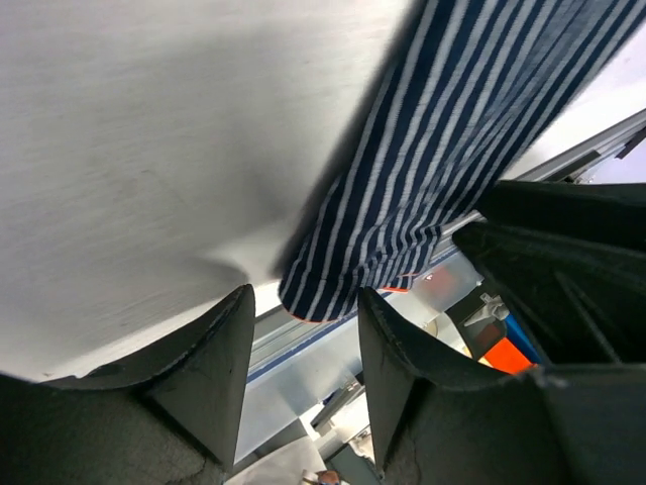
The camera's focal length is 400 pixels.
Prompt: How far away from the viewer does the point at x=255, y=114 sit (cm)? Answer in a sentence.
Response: The distance between the lens and the point at x=255, y=114 is 8.9 cm.

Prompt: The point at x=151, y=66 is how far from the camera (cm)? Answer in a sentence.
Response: The point at x=151, y=66 is at a depth of 6.6 cm.

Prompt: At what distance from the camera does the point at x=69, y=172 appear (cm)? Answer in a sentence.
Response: Seen from the camera, the point at x=69, y=172 lies at a depth of 7.1 cm.

